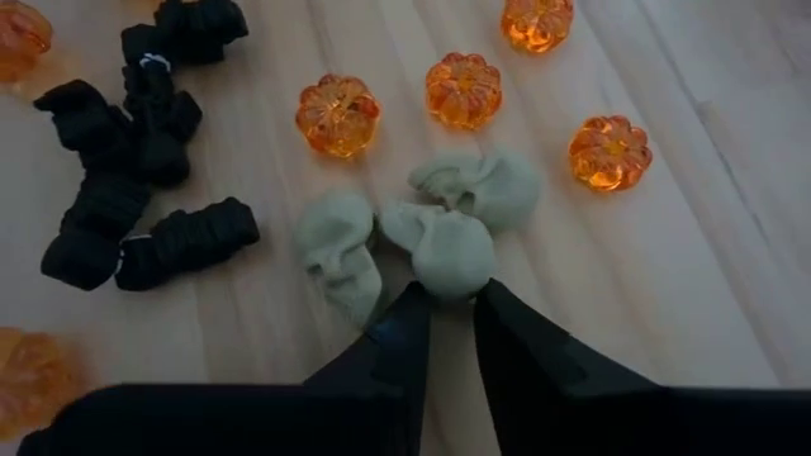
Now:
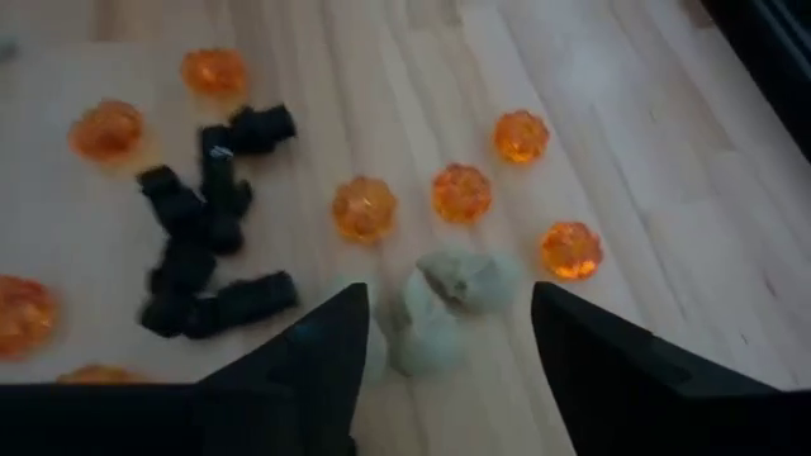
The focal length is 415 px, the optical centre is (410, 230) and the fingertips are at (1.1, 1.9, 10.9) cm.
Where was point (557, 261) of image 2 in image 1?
[590, 167]
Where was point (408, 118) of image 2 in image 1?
[391, 4]
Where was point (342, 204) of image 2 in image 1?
[308, 110]
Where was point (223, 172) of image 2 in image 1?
[157, 85]
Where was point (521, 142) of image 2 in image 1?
[537, 19]
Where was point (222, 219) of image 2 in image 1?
[154, 142]
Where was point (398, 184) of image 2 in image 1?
[382, 86]
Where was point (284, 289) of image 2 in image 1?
[235, 220]
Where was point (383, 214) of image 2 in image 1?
[362, 122]
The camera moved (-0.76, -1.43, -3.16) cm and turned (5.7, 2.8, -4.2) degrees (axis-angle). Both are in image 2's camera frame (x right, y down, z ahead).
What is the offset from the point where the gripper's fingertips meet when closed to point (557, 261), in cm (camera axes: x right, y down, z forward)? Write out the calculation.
Match in image 1: (590, 167)
Lens distortion: small
With the camera's turn undone = (590, 167) rotated by (-5.7, -2.8, 4.2) degrees = (567, 222)
Shift in y = 222 - 261 = -39 px
Pixels from centre = 222 - 230 = -8 px
Depth = (focal length * move down - pixels from centre * move ahead) / shift = (415 * (-1.43) - (-8) * (-3.16)) / (-39) = (-593.45 - 25.28) / (-39) = -618.73 / (-39) = 15.9 cm
Right of the camera = (x - centre x) * depth / focal length = (557 - 410) * 15.9 / 415 = 5.6 cm
Down from the camera = (y - centre y) * depth / focal length = (261 - 230) * 15.9 / 415 = 1.2 cm
Offset = (right, down, depth) - fingertips = (5.6, 1.2, 15.9) - (1.1, 1.9, 10.9) = (4.5, -0.7, 5.0) cm
Would closing now pinch that exact spot? no
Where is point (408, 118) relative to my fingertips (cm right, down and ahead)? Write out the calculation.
Match in image 1: (391, 4)
Lens distortion: small
With the camera's turn undone = (391, 4) rotated by (-5.7, -2.8, 4.2) degrees = (386, 53)
Shift in y = 53 - 118 = -65 px
Pixels from centre = 53 - 230 = -177 px
Depth = (focal length * move down - pixels from centre * move ahead) / shift = (415 * (-1.43) - (-177) * (-3.16)) / (-65) = (-593.45 - 559.32) / (-65) = -1152.77 / (-65) = 17.7 cm
Right of the camera = (x - centre x) * depth / focal length = (408 - 410) * 17.7 / 415 = -0.1 cm
Down from the camera = (y - centre y) * depth / focal length = (118 - 230) * 17.7 / 415 = -4.8 cm
Offset = (right, down, depth) - fingertips = (-0.1, -4.8, 17.7) - (1.1, 1.9, 10.9) = (-1.2, -6.7, 6.8) cm
Would closing now pinch that exact spot? no
